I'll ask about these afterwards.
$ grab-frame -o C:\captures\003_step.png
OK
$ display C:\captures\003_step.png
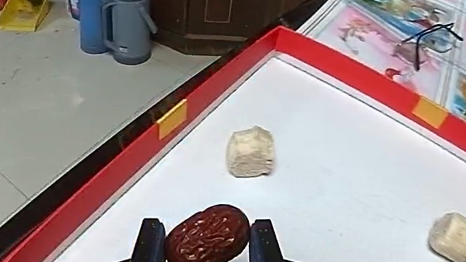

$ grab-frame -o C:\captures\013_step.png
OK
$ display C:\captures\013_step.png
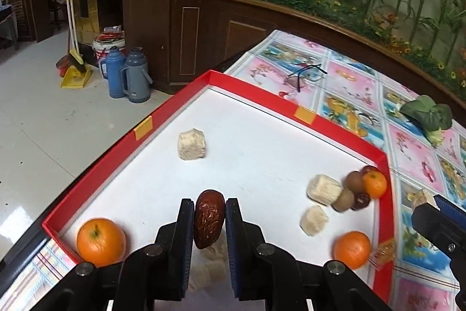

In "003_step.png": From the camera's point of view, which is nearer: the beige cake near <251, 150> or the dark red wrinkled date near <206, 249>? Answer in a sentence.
The beige cake near <251, 150> and the dark red wrinkled date near <206, 249> differ in depth, and the closer of them is the dark red wrinkled date.
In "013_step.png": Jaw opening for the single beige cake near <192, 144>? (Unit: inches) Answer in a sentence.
Edge to edge, the single beige cake near <192, 144> spans 1.0 in.
